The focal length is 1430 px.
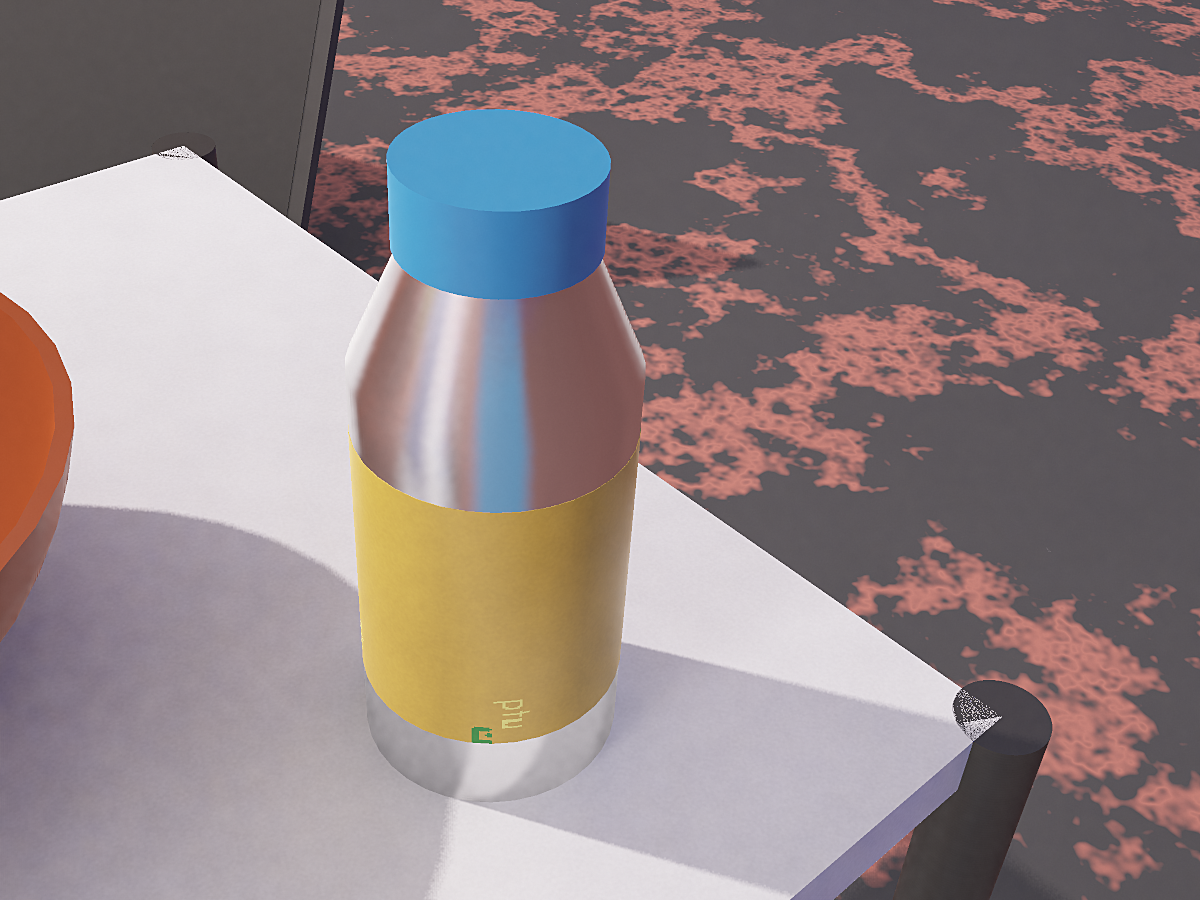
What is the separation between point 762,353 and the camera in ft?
2.580

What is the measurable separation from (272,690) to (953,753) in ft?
0.401

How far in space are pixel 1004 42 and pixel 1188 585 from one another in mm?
649

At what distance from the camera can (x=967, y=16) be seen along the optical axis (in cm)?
120.8

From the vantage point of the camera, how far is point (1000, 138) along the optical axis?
102.2cm

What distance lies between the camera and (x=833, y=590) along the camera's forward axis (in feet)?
2.097

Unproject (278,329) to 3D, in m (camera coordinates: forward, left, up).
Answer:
(0.348, 0.078, 0.029)

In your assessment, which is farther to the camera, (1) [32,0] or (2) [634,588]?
(1) [32,0]

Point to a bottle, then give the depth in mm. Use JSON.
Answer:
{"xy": [493, 458], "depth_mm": 195}

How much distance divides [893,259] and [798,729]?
65.8 cm

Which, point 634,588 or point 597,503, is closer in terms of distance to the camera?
point 597,503

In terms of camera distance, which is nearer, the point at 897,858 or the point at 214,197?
the point at 214,197

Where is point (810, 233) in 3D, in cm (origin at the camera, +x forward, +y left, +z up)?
(89.6, -13.2, 13.6)

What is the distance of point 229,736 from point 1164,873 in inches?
15.98

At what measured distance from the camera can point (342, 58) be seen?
1067 millimetres

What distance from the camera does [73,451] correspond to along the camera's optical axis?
0.307 meters

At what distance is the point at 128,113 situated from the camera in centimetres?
78.4

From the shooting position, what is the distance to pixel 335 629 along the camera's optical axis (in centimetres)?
27.0
